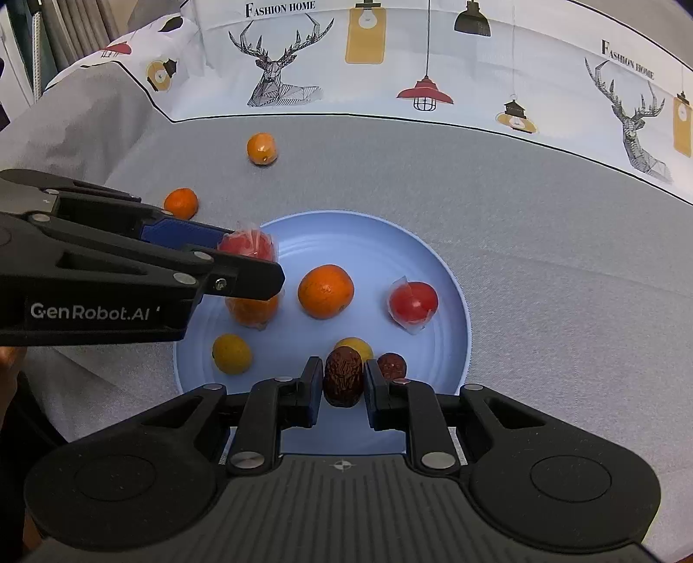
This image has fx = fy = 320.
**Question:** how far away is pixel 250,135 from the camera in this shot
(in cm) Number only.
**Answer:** 38.5

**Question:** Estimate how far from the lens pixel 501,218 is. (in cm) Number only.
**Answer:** 27.7

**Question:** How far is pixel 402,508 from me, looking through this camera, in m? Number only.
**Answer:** 0.043

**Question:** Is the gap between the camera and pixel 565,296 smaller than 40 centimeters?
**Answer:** yes

